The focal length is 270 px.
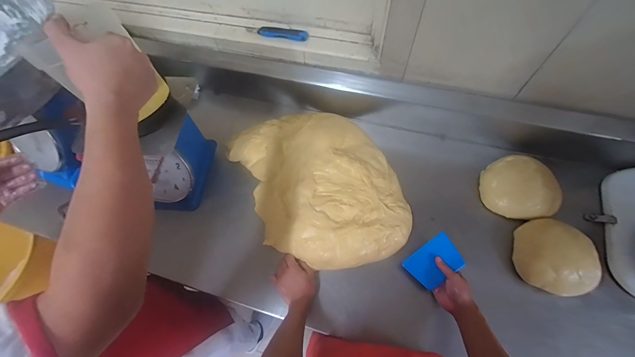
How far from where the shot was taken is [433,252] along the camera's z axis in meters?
0.649

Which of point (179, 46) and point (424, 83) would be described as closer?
point (424, 83)

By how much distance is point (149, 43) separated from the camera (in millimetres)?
908

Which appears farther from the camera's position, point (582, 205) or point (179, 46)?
point (179, 46)

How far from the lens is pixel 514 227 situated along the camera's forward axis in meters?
0.712

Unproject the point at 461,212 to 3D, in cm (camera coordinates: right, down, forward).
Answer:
(40.3, 9.7, 74.9)

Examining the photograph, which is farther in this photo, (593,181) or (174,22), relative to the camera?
(174,22)

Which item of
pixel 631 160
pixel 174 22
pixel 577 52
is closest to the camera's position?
pixel 577 52

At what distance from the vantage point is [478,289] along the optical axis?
2.200 feet

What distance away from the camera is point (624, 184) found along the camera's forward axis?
0.695 metres

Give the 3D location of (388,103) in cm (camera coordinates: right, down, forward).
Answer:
(21.5, -22.8, 81.1)

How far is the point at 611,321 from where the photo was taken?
619 millimetres

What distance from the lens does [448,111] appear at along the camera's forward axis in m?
0.796

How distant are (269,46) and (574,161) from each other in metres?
0.944

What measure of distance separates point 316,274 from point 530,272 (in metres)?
0.518

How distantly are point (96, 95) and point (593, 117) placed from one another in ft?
3.339

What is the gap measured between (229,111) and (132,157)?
727 millimetres

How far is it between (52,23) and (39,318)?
334mm

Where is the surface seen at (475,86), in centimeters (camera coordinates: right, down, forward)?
(42.7, -24.7, 72.2)

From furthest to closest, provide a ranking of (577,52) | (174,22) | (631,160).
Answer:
(174,22), (631,160), (577,52)

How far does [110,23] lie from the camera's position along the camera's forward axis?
0.901 m

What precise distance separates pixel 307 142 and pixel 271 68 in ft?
0.923

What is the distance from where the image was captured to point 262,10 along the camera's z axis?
2.598 ft
